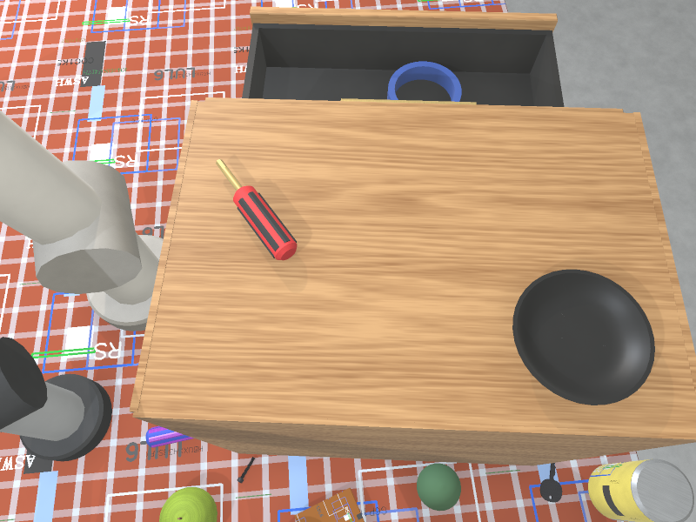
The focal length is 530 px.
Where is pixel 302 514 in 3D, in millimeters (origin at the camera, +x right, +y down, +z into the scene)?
(-56, 309, 641)

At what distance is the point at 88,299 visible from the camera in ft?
2.46

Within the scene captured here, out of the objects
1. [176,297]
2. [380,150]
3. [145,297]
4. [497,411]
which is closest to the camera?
[497,411]

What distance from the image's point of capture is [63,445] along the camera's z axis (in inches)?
26.31

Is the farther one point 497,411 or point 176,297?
point 176,297

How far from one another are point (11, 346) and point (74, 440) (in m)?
0.18

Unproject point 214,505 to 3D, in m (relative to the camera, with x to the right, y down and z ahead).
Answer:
(-0.162, 0.297, 0.639)

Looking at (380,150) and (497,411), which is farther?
(380,150)

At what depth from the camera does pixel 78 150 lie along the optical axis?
2.925ft

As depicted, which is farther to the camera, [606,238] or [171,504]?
[171,504]

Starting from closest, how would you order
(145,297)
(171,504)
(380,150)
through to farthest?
(380,150)
(171,504)
(145,297)

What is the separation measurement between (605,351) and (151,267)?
56.8 cm

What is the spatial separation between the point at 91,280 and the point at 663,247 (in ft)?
1.90

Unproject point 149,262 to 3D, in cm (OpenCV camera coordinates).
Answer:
(-26.7, 0.2, 70.8)

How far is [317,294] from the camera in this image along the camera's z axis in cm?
39.2

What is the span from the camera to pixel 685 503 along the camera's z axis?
559 mm

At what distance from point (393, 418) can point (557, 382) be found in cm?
11.3

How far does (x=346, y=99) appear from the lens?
0.52 m

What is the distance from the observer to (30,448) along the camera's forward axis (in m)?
0.67

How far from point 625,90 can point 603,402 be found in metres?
1.98

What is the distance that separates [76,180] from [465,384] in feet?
1.44

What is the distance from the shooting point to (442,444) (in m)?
0.45

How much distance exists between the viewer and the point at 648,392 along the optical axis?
361 mm
